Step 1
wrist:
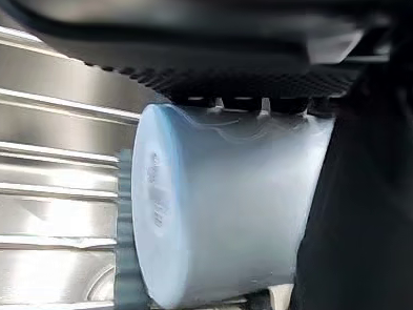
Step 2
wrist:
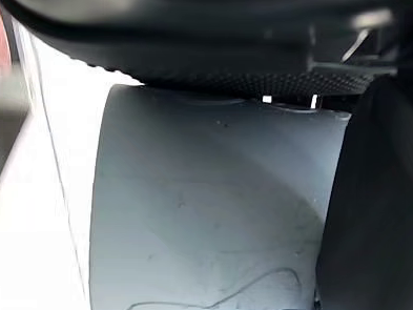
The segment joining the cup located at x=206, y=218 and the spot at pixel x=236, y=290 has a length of 0.020 m.
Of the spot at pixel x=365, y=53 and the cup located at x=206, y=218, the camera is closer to the spot at pixel x=365, y=53.
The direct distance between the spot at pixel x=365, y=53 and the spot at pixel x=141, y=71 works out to 0.046 m.
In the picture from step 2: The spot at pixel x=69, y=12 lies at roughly 0.056 m from the camera.
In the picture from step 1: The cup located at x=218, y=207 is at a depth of 0.076 m.
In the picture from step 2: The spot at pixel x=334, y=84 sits 0.071 m from the camera.
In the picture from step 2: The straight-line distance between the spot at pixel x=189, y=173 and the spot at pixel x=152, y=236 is 0.018 m.
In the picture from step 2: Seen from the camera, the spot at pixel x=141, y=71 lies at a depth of 0.072 m.
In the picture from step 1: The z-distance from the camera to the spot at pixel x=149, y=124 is 0.095 m.
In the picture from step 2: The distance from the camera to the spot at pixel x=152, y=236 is 0.077 m.
